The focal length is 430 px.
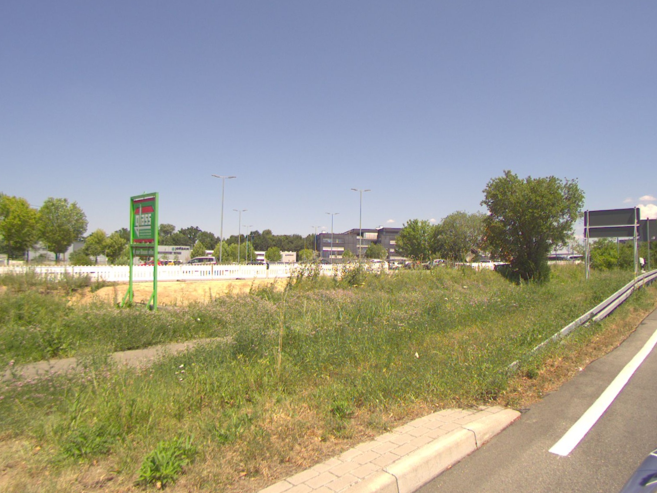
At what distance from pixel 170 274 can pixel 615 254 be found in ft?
149

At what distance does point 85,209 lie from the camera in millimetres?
68619

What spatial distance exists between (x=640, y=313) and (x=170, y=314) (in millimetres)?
11617

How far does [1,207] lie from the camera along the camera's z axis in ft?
174

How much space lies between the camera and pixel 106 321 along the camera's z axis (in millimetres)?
10061

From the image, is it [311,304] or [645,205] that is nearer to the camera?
[311,304]

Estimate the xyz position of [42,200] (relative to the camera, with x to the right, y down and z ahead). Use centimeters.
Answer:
(-4420, -677, 6560)

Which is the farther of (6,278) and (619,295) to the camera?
(6,278)

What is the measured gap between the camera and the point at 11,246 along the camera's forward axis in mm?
67815

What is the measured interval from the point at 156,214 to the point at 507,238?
2571 centimetres

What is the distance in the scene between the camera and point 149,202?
41.1 feet

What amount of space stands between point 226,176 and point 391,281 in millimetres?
30883

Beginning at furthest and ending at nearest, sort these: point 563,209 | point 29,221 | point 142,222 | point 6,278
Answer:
point 29,221 → point 563,209 → point 6,278 → point 142,222

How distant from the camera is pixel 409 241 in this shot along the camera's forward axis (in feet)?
261

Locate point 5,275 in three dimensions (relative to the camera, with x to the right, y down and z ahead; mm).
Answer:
(-17314, 1480, 22760)

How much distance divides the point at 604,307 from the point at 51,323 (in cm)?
1103

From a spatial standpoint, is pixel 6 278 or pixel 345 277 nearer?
pixel 345 277

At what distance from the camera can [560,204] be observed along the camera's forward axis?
29781 mm

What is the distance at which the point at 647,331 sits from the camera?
27.2 feet

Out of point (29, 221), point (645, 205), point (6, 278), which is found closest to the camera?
point (645, 205)

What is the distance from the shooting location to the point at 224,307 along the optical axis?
12451 mm

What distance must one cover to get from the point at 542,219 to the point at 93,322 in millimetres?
27867

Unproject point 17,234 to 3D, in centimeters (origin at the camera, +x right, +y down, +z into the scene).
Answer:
(-4065, -152, 5531)
